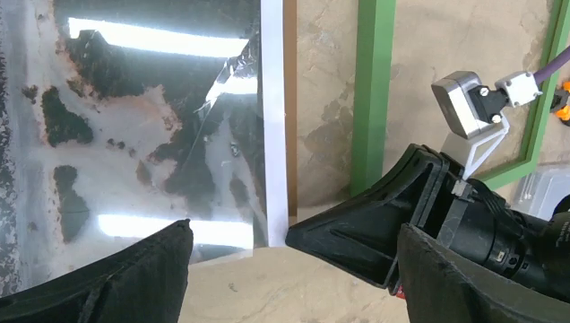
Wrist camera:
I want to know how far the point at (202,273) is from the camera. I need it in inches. 11.7 inches.
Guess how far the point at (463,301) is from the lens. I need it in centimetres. 8.1 centimetres.
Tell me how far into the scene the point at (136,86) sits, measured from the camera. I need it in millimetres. 227 millimetres.
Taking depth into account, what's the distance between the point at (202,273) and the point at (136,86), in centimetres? 14.7 centimetres.
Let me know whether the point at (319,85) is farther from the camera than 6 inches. Yes.
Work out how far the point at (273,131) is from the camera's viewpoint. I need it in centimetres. 28.4 centimetres.
